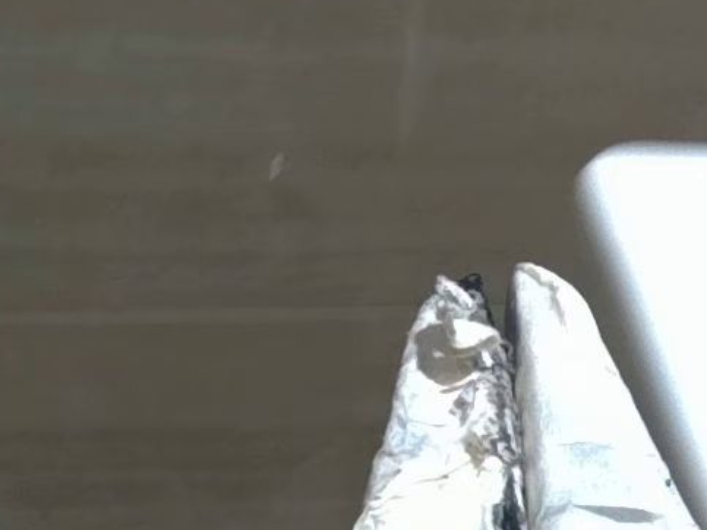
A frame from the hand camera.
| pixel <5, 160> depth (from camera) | 16.6 inches. |
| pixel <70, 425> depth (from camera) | 21.3 inches. |
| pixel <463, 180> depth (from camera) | 17.6 inches. |
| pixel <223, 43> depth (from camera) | 15.6 inches. |
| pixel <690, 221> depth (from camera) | 10.3 inches. |
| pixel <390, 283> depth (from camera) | 19.1 inches. |
